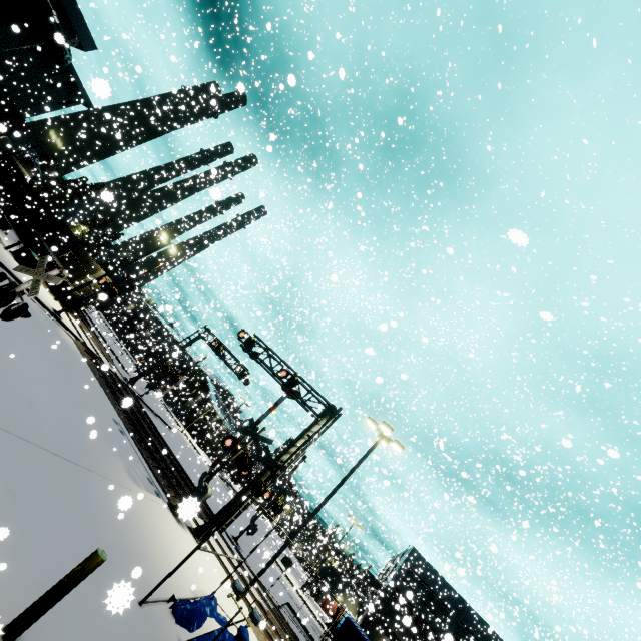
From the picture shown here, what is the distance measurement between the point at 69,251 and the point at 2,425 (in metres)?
29.8

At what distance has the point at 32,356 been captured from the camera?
12.7m

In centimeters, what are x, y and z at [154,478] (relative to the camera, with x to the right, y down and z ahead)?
(-845, 804, 1634)

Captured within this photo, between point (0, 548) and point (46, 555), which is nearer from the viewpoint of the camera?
point (0, 548)

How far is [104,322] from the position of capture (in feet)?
199

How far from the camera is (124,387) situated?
26109mm

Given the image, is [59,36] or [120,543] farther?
[120,543]

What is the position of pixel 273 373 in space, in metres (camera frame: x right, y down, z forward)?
(-2.81, 3.17, 19.31)

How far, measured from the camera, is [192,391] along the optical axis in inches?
2251

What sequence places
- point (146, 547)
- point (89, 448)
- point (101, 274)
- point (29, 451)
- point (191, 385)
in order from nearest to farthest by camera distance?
point (29, 451)
point (146, 547)
point (89, 448)
point (101, 274)
point (191, 385)

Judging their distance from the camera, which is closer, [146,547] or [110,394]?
[146,547]

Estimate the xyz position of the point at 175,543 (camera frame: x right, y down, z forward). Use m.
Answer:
(-5.21, 8.03, 11.55)

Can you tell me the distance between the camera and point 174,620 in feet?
25.5

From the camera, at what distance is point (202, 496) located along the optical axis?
1409cm

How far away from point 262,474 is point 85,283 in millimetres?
21681

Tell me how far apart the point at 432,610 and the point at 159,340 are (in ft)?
204

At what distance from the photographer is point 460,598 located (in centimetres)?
4419

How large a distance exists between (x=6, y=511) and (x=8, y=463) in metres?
1.32

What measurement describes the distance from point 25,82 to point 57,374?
45185mm

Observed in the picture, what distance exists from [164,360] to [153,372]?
31.3 m

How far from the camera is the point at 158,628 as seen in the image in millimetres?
6934

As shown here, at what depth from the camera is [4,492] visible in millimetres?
5617

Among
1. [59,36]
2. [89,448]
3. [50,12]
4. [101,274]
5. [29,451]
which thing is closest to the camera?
[59,36]
